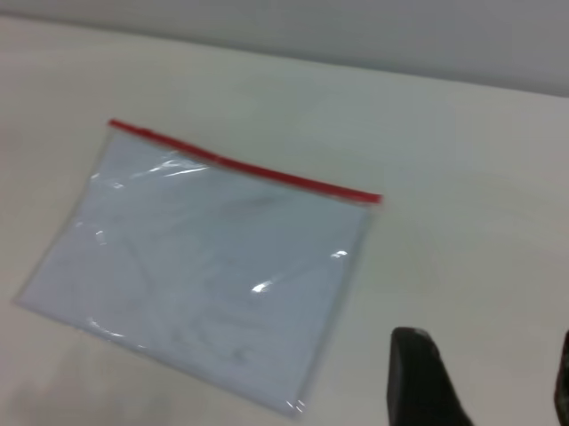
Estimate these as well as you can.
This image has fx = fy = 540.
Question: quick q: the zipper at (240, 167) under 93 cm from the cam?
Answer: yes

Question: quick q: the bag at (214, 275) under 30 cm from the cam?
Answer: no

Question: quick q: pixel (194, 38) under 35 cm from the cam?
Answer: no

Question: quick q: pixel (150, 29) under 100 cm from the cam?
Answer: yes

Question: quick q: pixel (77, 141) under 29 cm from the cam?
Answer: no

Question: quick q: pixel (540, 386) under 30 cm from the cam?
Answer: no

